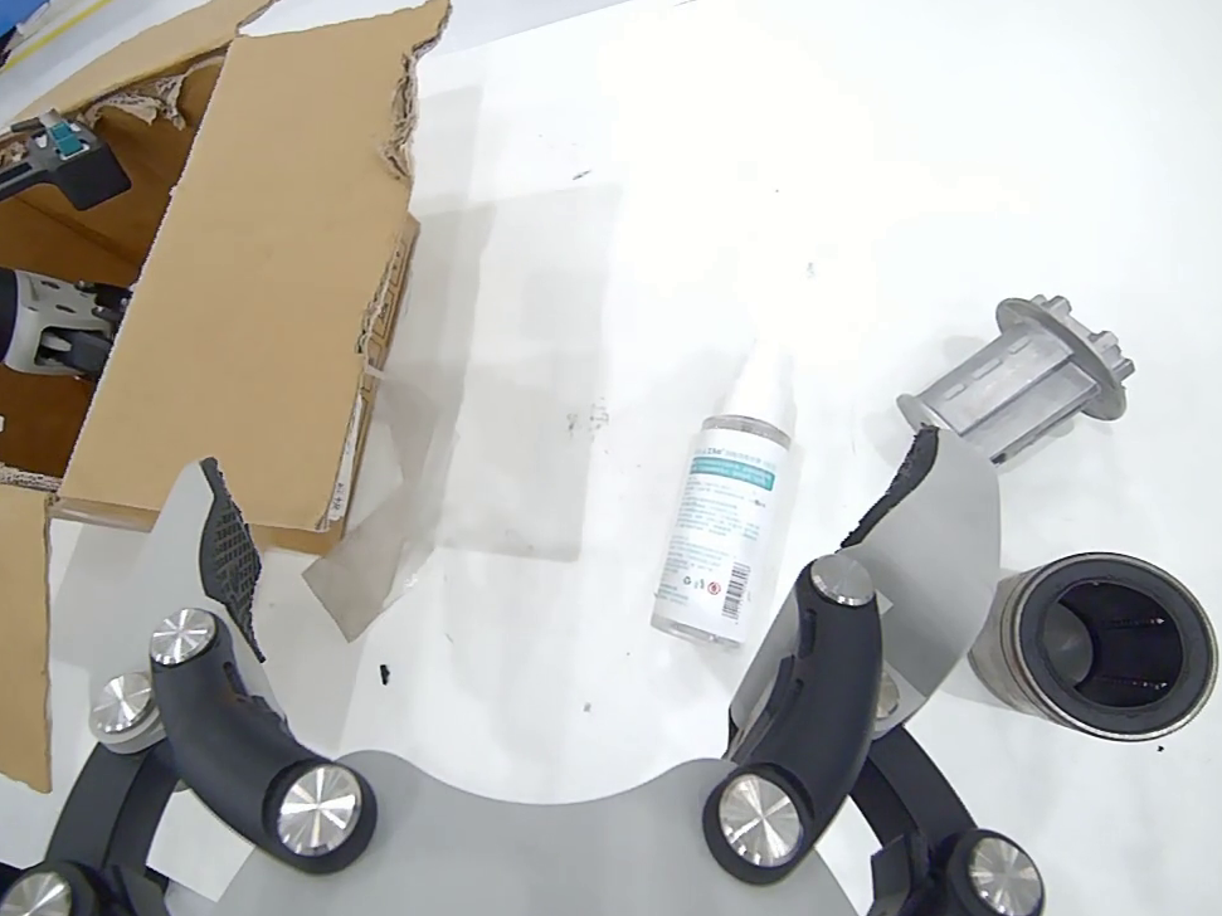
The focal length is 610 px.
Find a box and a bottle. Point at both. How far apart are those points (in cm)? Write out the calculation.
Box: at (263, 230), depth ≈ 24.0 cm
Bottle: at (716, 559), depth ≈ 24.2 cm
Gap across the image ≈ 22.4 cm
Depth gap = 24.2 - 24.0 = 0.2 cm
Total distance = sqrt(gap across the image^2 + depth gap^2) = sqrt(22.4^2 + 0.2^2) = 22.4 cm
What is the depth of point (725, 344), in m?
0.310
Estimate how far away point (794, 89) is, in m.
0.344
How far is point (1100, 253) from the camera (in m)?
0.250
